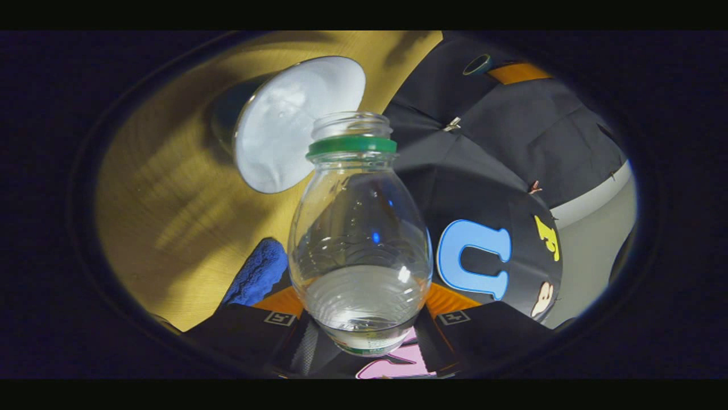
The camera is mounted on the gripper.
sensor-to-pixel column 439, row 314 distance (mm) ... 70
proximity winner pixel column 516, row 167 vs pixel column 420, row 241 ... pixel column 420, row 241
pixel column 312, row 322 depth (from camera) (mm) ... 74
